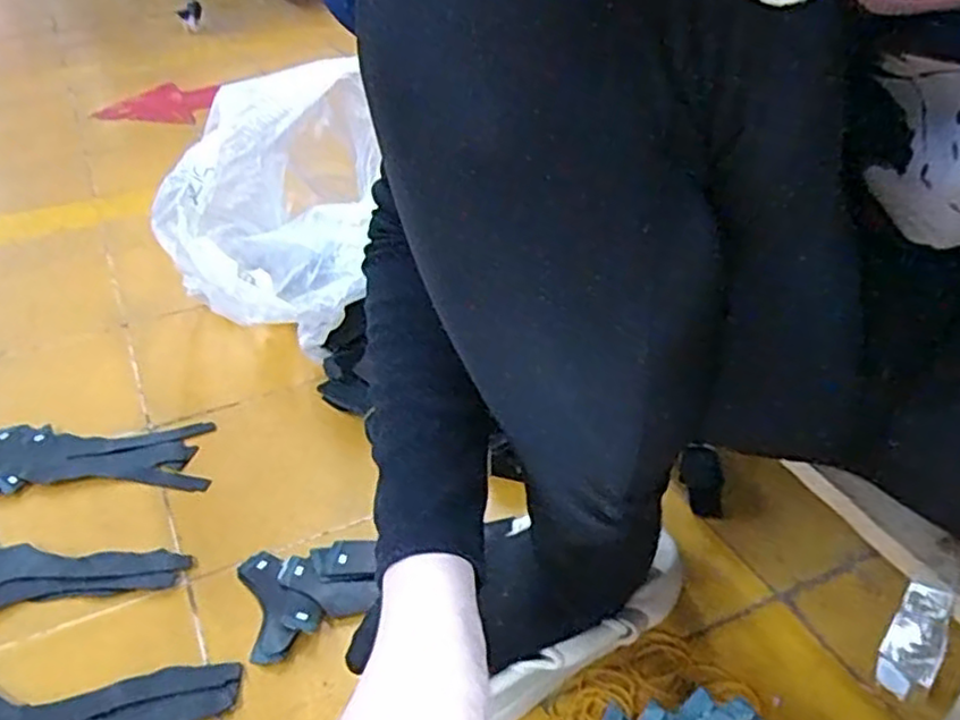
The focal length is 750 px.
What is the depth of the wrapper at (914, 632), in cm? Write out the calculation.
Endpoints: (937, 587), (897, 697)
True size ≈ 6.9 cm
Size in pixels = √((937 − 897)² + (697 − 587)²) = 117 px
Distance = focal length × true size ÷ size in pixels = 750 × 6.9 ÷ 117 = 44.2 cm
